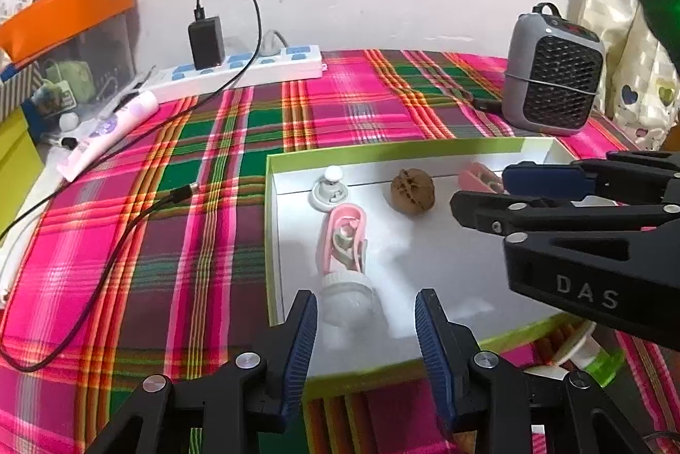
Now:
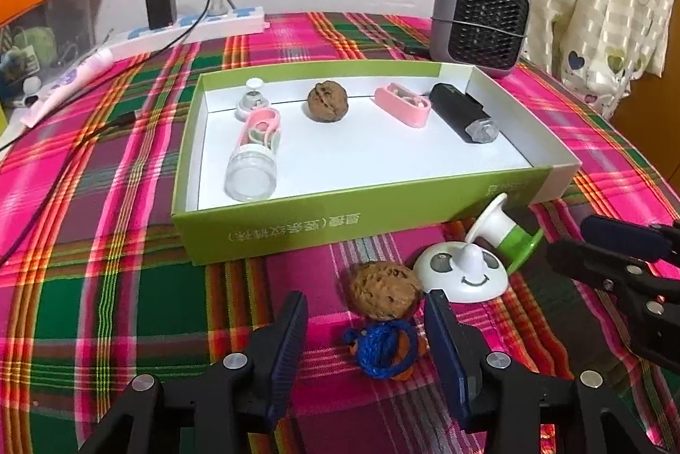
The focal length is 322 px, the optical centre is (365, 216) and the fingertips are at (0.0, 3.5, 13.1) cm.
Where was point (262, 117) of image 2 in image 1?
[345, 215]
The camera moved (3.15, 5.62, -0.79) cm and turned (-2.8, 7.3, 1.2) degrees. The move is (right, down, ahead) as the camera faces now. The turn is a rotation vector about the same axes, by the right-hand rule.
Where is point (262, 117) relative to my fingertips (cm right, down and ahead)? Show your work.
Match in image 1: (345, 215)
Lens distortion: too large to triangulate
Estimated depth ~ 19.5 cm
Right of the camera ~ -6.7 cm
Down from the camera ~ -6.5 cm
Offset = (right, down, depth) - fingertips = (-6.7, -6.5, 19.5) - (0.0, 3.5, 13.1) = (-6.7, -10.0, 6.4) cm
Between the fingers? no
